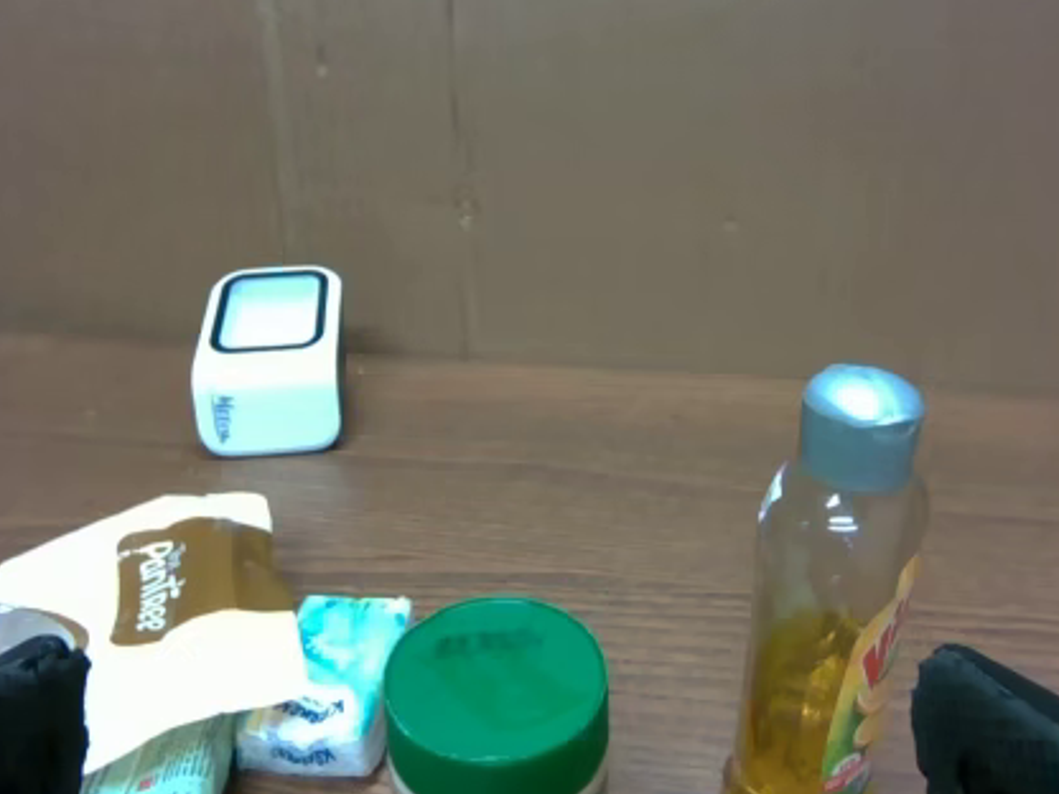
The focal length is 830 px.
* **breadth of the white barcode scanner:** 90 mm
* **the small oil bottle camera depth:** 221 mm
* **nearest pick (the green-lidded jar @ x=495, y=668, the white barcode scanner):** The green-lidded jar
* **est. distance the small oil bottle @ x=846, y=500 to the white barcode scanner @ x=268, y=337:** 396 mm
